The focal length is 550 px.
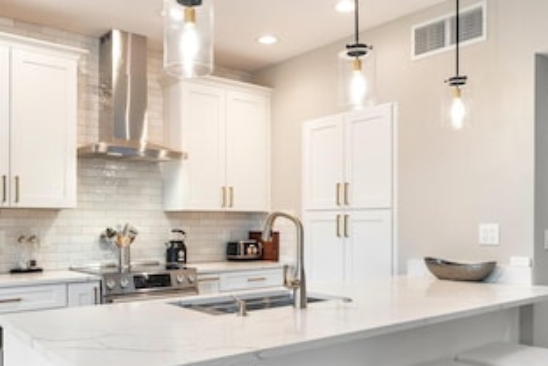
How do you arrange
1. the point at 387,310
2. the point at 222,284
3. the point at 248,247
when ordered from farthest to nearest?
the point at 248,247
the point at 222,284
the point at 387,310

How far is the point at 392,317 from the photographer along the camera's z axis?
80.5 inches

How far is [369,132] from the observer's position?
165 inches

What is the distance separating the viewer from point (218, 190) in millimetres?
4708

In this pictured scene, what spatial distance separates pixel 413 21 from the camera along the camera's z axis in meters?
3.90

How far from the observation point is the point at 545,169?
3355 mm

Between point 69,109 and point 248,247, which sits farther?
point 248,247

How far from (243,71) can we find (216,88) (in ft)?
2.22

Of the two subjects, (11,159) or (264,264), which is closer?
(11,159)

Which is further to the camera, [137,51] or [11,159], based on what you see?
[137,51]

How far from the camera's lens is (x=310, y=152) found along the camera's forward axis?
467 cm

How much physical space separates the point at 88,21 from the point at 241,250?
7.58 feet

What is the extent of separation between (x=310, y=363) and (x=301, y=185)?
2773mm

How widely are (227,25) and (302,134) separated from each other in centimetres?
113

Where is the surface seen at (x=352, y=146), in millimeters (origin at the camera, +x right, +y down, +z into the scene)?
(594, -268, 4316)

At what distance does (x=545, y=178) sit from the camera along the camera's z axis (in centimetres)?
335

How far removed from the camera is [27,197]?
142 inches

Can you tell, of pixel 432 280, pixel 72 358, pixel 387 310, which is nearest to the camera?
pixel 72 358

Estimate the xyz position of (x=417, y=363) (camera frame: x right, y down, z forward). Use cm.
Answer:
(65, 82, 249)

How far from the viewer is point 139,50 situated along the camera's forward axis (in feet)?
14.2

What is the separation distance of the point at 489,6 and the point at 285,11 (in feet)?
4.26

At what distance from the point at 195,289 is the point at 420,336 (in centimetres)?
196

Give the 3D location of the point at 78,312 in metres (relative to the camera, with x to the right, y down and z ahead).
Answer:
(-0.76, 0.50, 2.07)
